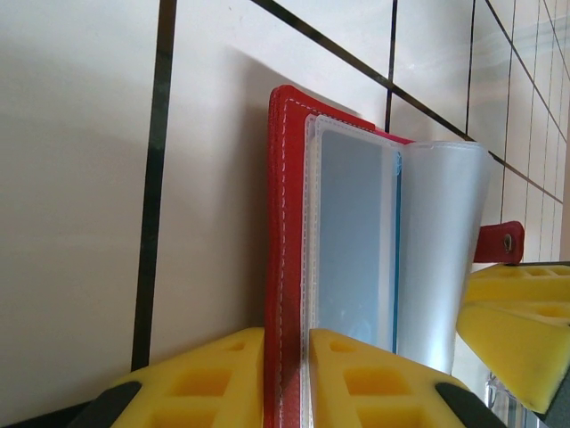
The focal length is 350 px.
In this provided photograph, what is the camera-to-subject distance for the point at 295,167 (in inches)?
3.57

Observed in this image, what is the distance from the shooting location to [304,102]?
3.64 inches

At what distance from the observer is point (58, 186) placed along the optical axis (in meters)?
0.064

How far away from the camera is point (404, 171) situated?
5.12 inches

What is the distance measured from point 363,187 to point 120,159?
7.1 centimetres

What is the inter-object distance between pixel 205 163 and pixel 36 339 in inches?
1.92

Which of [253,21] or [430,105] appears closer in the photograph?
[253,21]

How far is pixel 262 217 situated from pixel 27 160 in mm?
56

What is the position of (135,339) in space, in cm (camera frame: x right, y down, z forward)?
(-3.2, 2.6, 7.5)

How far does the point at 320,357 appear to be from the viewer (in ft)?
0.243

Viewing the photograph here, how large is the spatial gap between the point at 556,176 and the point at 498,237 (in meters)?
0.426

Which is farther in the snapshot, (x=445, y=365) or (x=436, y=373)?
(x=445, y=365)

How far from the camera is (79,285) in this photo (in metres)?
0.067

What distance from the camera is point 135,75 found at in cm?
7.3

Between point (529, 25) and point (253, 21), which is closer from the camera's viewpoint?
point (253, 21)

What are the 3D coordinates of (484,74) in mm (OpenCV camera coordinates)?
(140, -99, 243)

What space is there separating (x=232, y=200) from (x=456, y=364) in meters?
0.208

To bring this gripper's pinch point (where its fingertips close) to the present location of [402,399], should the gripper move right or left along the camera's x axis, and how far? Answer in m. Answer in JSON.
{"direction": "right", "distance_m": 0.018}

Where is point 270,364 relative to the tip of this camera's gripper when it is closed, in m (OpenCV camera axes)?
(-0.005, 0.003, -0.006)

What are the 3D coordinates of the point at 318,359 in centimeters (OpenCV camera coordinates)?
(0.7, 3.0, 7.3)

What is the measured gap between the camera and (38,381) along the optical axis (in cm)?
6.3

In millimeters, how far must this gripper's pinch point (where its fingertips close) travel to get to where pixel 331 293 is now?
19

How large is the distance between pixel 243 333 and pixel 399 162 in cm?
8.3

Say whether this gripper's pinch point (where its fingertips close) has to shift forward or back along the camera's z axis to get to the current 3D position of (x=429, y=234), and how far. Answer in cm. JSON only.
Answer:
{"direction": "forward", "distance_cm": 3.4}

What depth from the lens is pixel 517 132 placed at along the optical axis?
0.318 meters

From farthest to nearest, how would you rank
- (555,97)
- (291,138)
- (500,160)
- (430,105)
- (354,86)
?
(555,97)
(500,160)
(430,105)
(354,86)
(291,138)

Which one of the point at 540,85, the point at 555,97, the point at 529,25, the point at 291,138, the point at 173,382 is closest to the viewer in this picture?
the point at 173,382
